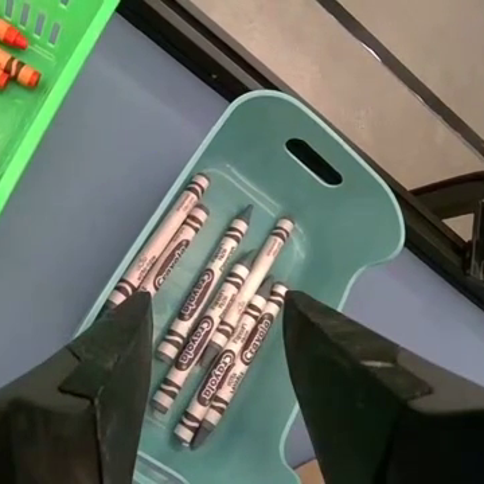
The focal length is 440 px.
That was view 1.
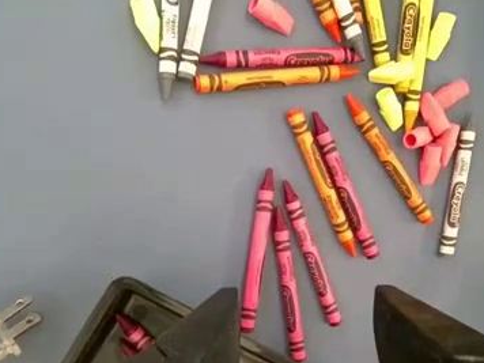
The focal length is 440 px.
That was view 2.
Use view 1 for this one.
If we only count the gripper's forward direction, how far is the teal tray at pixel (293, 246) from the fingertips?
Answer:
5.0 inches.
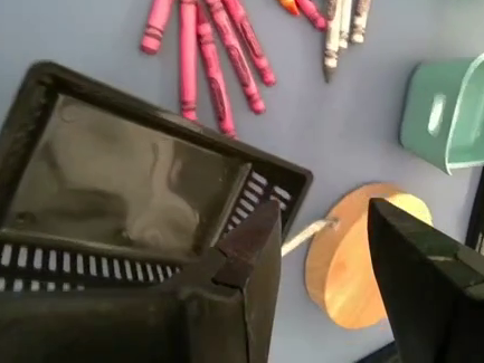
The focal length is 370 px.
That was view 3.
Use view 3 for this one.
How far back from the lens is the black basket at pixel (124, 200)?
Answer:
8.7 inches.
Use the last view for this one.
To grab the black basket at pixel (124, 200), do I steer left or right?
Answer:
Left.
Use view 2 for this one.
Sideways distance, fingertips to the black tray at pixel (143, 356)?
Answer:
1.2 inches left.
